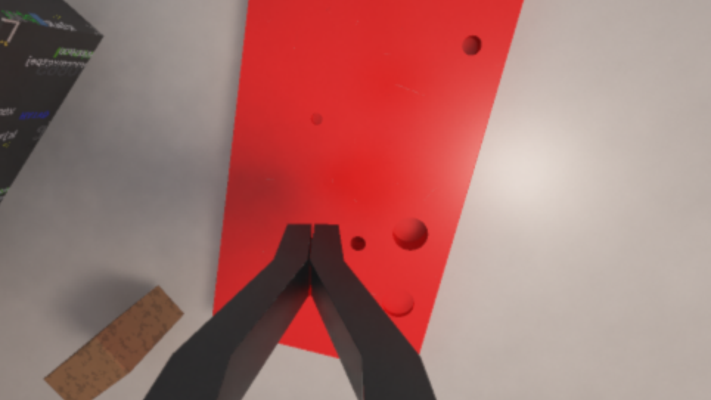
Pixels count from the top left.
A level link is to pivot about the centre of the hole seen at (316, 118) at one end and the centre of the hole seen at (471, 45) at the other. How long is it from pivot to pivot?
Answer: 78 mm
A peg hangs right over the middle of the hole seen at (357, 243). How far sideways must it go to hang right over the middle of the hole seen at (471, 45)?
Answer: 109 mm
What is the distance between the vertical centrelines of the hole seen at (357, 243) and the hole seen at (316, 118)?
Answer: 67 mm
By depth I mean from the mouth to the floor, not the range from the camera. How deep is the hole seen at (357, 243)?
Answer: 13 mm
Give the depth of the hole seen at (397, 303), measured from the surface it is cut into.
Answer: 4 mm
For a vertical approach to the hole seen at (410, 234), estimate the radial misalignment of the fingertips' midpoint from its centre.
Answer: 42 mm
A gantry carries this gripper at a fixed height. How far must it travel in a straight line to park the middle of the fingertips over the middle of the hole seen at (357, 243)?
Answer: 25 mm
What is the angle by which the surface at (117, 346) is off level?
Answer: 89 deg
